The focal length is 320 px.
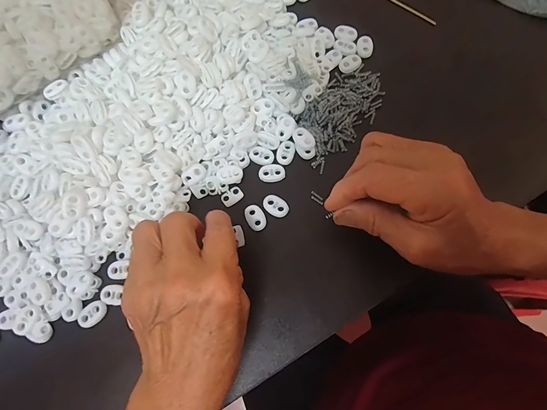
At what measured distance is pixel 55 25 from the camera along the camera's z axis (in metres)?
0.269

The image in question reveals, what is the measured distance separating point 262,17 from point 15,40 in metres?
0.208

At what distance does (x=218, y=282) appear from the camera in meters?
0.177

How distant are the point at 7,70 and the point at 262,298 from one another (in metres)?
0.274

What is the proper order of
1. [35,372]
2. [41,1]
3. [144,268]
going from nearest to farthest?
[144,268], [41,1], [35,372]

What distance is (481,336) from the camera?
0.345 metres

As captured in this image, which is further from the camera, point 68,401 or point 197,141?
point 68,401

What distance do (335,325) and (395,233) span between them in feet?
0.313

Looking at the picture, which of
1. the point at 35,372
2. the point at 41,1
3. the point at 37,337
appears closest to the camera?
the point at 37,337

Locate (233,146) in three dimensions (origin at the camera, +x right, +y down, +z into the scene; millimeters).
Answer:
(-34, -50, 273)

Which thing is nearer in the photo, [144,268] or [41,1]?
[144,268]

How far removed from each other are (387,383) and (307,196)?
211mm

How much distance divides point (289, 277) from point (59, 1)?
30.1cm

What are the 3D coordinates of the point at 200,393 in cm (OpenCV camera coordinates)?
(-4.0, 10.4, 17.7)

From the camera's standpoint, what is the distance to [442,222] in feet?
0.574

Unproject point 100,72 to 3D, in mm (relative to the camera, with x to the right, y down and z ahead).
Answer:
(-153, -117, 286)

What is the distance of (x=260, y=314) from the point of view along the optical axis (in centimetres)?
25.0

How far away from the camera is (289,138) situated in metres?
0.281

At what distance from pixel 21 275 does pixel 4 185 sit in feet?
0.260

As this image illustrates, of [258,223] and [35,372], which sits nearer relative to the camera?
[258,223]

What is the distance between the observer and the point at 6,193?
272 millimetres

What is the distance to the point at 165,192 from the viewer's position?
0.855 feet

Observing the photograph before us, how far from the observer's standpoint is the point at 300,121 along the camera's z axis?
28.9cm
